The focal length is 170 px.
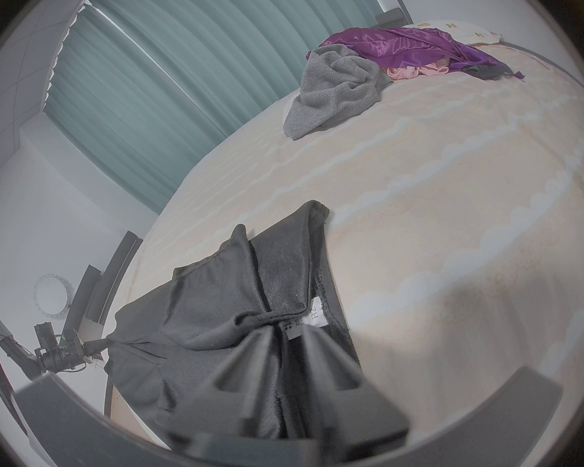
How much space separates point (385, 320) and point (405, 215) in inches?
2.80

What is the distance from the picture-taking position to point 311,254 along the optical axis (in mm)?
140

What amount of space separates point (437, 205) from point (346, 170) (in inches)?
3.73

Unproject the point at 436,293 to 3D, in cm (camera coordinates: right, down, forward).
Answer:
(7.8, 3.1, 7.4)

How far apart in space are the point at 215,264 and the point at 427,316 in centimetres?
21.4

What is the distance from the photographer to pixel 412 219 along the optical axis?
0.340ft

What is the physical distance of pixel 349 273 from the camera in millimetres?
109

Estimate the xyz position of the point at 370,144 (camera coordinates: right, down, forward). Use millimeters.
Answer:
(88, -99, 171)

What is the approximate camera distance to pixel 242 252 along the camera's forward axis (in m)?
0.18

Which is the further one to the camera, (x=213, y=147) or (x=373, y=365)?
(x=213, y=147)

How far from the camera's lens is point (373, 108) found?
0.712 feet

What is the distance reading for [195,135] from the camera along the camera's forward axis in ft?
4.47

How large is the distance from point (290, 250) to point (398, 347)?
10.7cm

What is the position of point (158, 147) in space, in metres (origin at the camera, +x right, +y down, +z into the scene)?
(-1.391, -0.921, 1.390)

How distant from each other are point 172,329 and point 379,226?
27.0cm

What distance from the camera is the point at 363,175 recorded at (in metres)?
0.15

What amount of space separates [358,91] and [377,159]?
0.502 feet

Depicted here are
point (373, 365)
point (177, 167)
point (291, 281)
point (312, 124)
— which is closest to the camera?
point (373, 365)

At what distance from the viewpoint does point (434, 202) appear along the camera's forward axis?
0.328ft

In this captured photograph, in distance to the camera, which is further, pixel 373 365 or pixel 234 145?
pixel 234 145

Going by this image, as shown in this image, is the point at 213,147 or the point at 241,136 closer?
the point at 241,136

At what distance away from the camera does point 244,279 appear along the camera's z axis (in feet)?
0.53

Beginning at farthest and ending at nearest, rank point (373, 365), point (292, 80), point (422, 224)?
point (292, 80) > point (422, 224) > point (373, 365)
